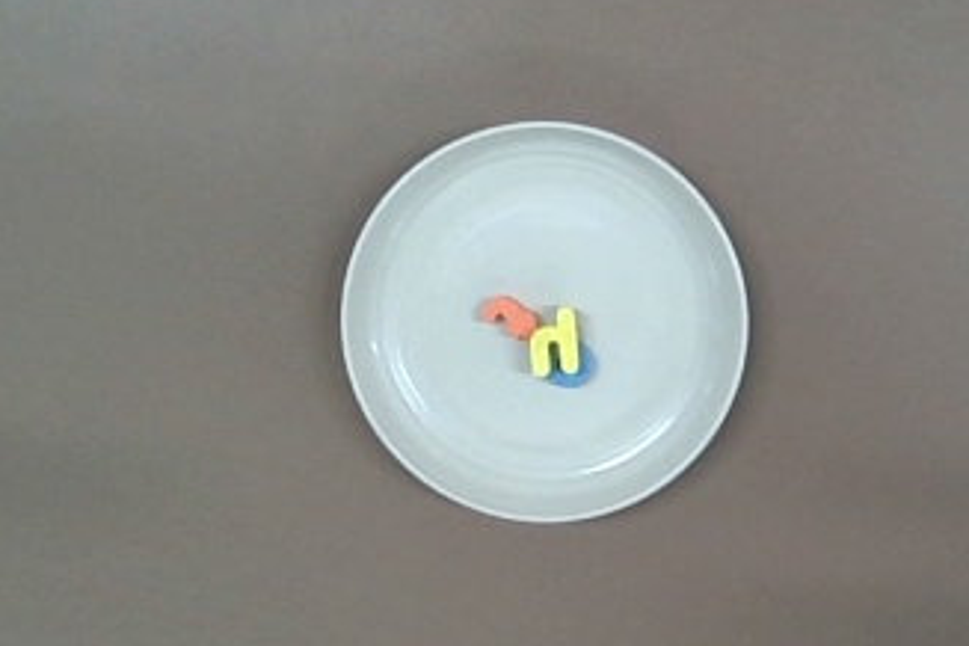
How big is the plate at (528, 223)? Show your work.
Physical size ≈ 19.7 cm
Edges: (342, 321), (745, 321)
Size in pixels = 745 - 342 = 403 px
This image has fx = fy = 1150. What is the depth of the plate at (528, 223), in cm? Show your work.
Distance = focal length × physical size / size in pixels = 1150 × 19.7 / 403 = 56.2 cm
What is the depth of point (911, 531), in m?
0.606
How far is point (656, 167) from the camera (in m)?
0.548
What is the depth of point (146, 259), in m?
0.576
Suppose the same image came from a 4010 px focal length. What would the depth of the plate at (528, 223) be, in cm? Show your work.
Distance = focal length × physical size / size in pixels = 4010 × 19.7 / 403 = 196.0 cm
